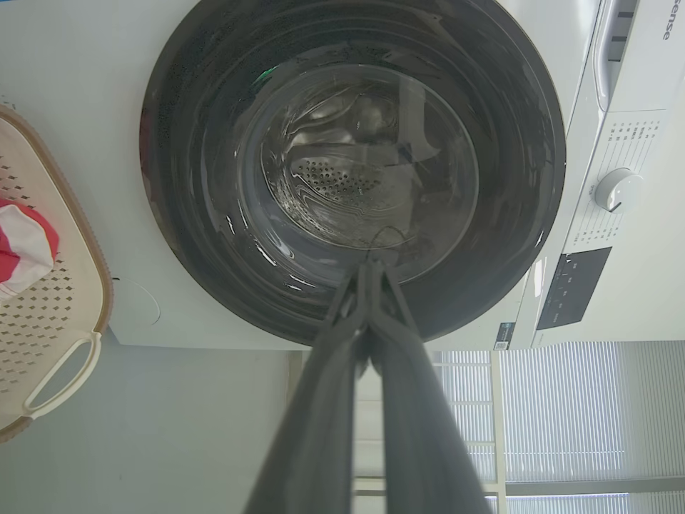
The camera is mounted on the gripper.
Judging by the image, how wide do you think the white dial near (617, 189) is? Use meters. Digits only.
0.05
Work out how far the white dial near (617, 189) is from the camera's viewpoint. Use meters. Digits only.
0.44
